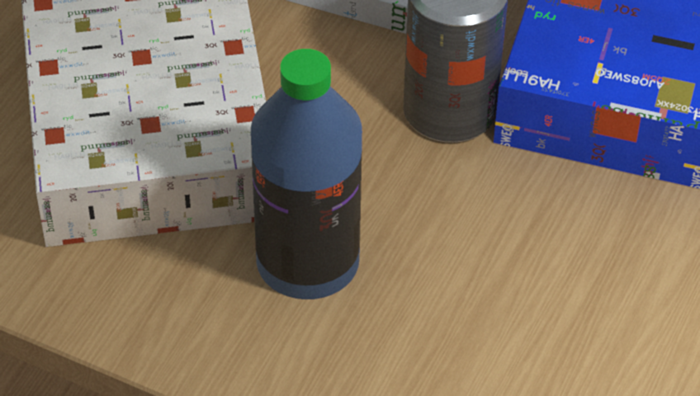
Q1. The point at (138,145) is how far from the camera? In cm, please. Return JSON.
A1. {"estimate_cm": 127}

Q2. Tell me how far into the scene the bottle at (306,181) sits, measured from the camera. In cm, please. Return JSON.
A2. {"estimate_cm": 117}

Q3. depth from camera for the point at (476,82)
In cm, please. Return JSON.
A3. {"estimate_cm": 130}

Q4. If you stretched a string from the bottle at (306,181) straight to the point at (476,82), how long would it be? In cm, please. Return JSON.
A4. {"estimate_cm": 19}

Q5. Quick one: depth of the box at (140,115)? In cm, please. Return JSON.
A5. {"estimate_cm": 129}

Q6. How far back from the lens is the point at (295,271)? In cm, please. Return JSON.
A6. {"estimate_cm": 124}

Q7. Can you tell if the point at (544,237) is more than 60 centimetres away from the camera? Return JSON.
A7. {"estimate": true}

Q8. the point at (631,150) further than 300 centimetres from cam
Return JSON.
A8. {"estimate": false}

